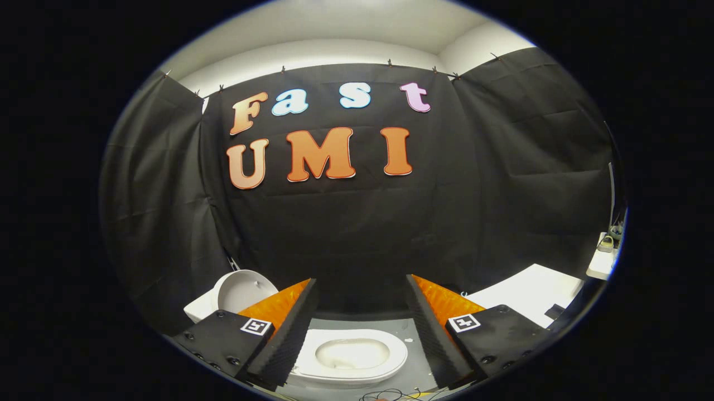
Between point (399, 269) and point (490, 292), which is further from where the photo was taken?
point (399, 269)

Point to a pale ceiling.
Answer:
(334, 33)

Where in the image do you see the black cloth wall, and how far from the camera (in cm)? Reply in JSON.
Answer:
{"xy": [346, 234], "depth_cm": 102.4}

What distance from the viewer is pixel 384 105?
3.393 feet

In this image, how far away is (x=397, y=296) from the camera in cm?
108.1

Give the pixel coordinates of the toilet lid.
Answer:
[241, 289]

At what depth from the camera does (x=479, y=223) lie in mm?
1063

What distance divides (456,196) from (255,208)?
4.134 feet

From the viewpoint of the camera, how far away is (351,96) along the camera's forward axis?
3.322 feet

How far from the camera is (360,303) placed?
1.091 m

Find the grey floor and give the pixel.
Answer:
[415, 367]

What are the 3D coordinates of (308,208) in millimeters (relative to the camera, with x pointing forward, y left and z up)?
(996, 304, -4)

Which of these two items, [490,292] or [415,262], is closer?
[490,292]

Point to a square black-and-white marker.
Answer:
(256, 326)

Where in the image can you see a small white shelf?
(602,264)

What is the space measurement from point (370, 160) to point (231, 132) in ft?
3.389

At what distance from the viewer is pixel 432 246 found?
3.457 ft

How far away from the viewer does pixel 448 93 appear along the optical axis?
1103mm

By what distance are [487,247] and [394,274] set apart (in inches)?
27.71

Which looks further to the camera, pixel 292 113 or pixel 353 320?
pixel 353 320

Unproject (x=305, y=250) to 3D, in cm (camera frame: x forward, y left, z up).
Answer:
(103.2, 33.7, -29.1)

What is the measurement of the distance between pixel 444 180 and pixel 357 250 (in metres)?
0.720

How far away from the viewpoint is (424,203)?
3.425 ft
